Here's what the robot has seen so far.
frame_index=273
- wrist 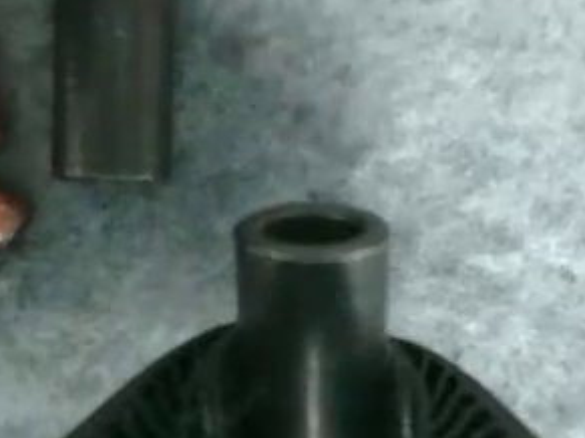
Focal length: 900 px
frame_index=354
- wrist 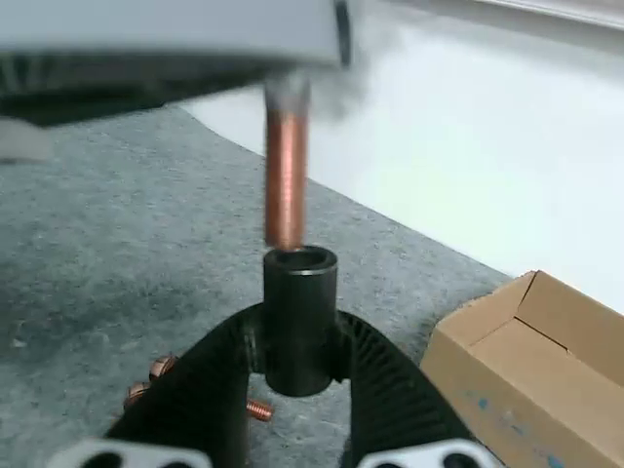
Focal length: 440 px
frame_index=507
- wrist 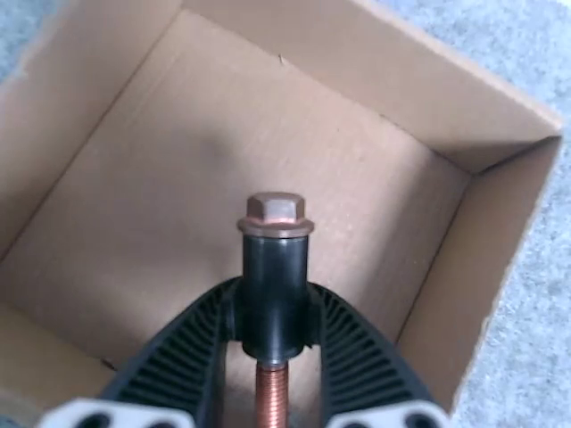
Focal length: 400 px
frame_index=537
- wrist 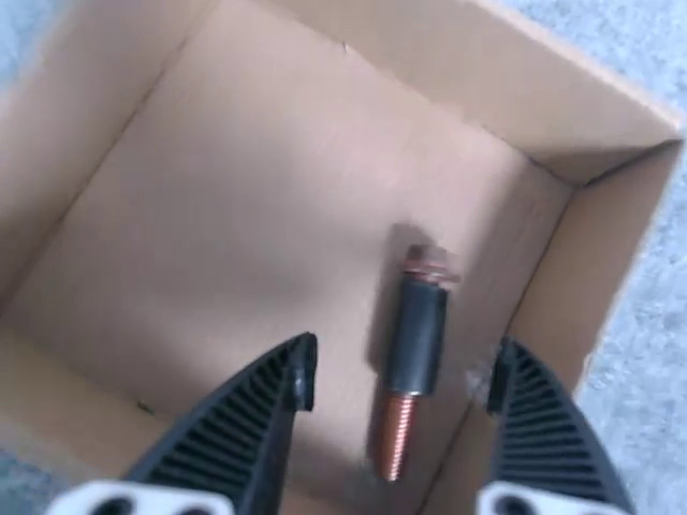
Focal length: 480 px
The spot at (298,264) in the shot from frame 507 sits 0.11 m from the camera.
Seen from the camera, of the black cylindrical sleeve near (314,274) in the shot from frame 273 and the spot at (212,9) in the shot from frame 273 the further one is the spot at (212,9) in the shot from frame 273.
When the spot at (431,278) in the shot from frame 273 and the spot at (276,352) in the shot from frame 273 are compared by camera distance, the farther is the spot at (431,278) in the shot from frame 273.
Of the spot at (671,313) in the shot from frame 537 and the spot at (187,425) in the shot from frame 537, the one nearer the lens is the spot at (187,425) in the shot from frame 537.
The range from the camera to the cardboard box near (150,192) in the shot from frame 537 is 0.16 m.
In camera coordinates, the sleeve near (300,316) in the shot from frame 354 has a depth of 0.11 m.
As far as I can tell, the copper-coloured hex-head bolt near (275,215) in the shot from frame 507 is 0.11 m from the camera.
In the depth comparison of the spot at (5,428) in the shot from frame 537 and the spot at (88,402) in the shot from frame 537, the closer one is the spot at (5,428) in the shot from frame 537.
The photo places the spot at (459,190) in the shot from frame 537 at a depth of 0.18 m.
